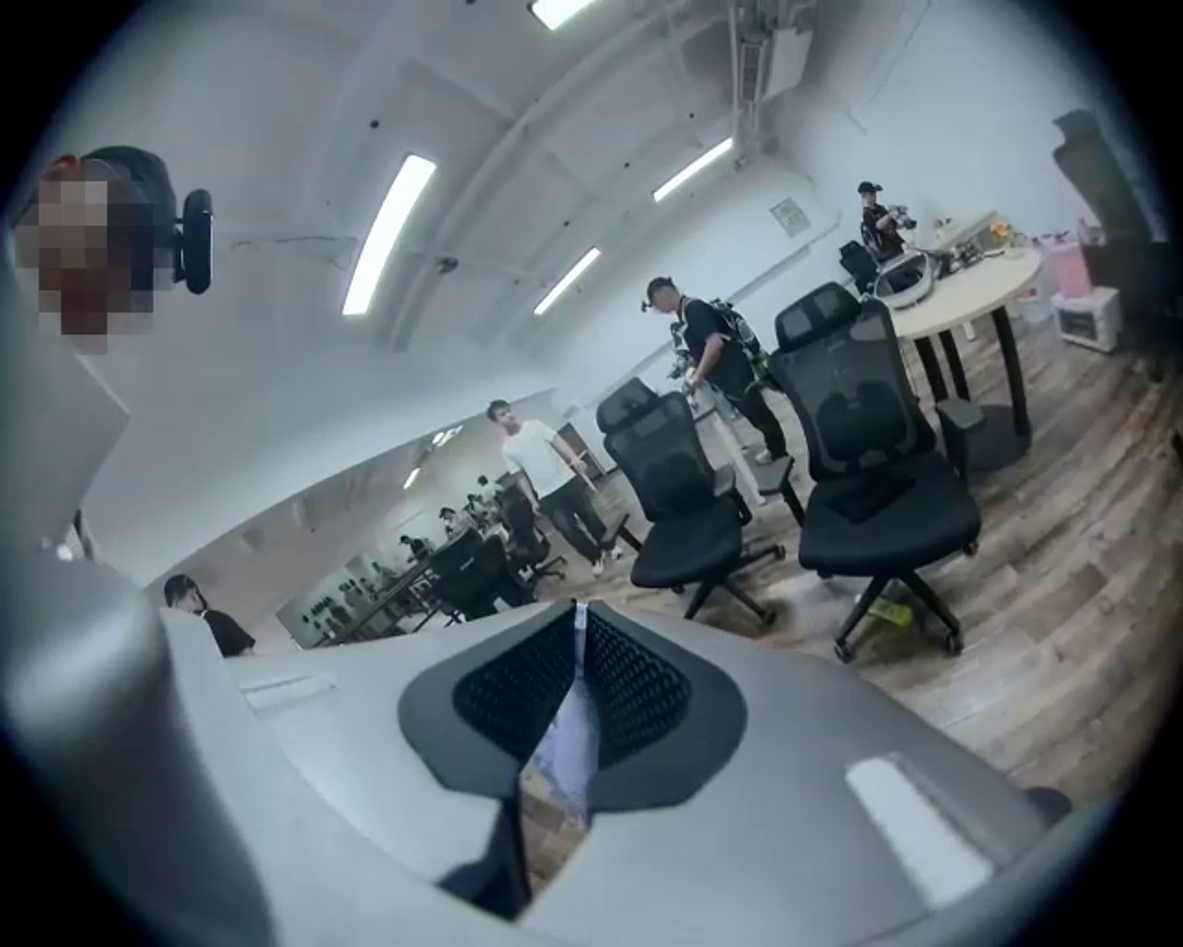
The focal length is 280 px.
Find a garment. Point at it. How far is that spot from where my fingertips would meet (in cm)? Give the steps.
Where the fingertips would meet: at (570, 597), depth ≈ 10.7 cm
Garment: at (527, 452), depth ≈ 231.4 cm
Ahead = object depth - fingertip depth = 231.4 - 10.7 = 220.7 cm
Right of the fingertips ≈ -49.5 cm
Down from the fingertips ≈ -16.7 cm
Total distance = √(ahead² + right² + down²) = √(220.7² + (-49.5)² + (-16.7)²) = 226.8 cm
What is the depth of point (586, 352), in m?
4.74
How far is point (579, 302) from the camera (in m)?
4.39
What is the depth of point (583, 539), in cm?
237.8
